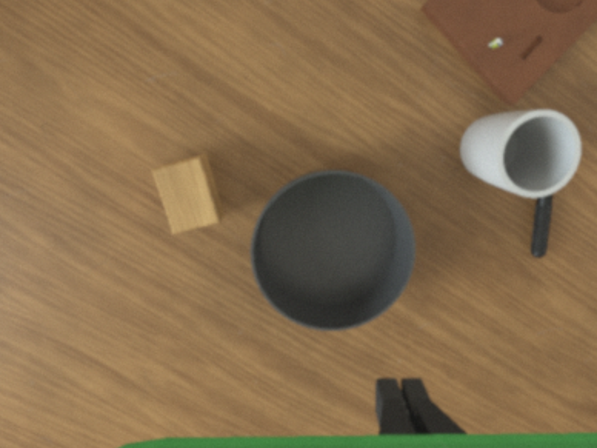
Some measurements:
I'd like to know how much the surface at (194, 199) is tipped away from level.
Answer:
0°.
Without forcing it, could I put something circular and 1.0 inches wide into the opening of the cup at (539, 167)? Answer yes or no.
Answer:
Yes.
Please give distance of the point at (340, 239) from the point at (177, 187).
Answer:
5.0 inches.
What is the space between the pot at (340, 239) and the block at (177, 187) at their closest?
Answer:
1.0 inches.
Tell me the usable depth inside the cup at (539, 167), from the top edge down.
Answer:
3.0 inches.
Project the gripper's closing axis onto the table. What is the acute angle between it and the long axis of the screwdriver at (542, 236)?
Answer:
90°.
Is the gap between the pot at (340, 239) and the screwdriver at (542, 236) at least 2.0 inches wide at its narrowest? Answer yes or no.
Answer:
Yes.
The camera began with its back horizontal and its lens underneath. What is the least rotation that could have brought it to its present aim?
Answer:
12°.
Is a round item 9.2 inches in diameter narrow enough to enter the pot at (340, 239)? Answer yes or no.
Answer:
No.
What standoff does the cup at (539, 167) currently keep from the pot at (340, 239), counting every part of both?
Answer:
2.3 inches.
